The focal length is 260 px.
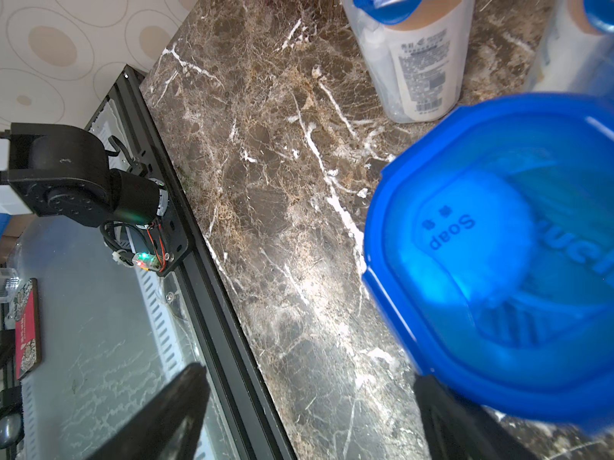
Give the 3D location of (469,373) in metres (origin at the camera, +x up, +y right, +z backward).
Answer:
(-0.036, 0.044, -0.069)

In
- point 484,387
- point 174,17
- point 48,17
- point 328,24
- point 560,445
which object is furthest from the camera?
point 174,17

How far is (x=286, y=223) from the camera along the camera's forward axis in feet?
0.93

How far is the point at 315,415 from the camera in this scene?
23.9 cm

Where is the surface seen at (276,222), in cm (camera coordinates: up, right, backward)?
(0.8, -3.4, -29.1)

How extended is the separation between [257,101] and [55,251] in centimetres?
51.8

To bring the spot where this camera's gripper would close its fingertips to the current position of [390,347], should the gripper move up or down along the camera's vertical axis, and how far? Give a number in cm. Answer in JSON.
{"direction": "down", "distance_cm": 4.2}

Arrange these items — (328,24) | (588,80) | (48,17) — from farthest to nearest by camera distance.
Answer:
1. (48,17)
2. (328,24)
3. (588,80)

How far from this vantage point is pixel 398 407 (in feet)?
0.69

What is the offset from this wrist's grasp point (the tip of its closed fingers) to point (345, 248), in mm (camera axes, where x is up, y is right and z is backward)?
(34, 35, -154)

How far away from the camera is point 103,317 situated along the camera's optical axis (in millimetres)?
412

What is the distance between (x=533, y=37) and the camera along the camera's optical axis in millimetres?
203

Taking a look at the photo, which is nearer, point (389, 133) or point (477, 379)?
point (477, 379)

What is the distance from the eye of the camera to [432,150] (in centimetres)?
8.5

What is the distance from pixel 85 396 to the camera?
39.9 cm

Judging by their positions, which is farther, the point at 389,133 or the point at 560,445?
the point at 389,133

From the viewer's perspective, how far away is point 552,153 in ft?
0.24

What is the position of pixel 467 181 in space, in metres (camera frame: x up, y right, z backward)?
(0.014, 0.051, -0.082)

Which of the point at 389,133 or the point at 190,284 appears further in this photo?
the point at 190,284

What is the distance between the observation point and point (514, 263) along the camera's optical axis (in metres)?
0.07

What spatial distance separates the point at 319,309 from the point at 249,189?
15.8 cm

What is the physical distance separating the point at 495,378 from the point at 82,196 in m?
0.35

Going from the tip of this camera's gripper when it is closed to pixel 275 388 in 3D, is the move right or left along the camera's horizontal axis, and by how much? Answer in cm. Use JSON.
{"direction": "left", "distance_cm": 3.4}

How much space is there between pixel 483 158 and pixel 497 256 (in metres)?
0.03

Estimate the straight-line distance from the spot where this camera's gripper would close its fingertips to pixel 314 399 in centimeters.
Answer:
17.6

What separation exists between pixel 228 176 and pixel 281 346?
8.04 inches

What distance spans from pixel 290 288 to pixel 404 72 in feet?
0.66
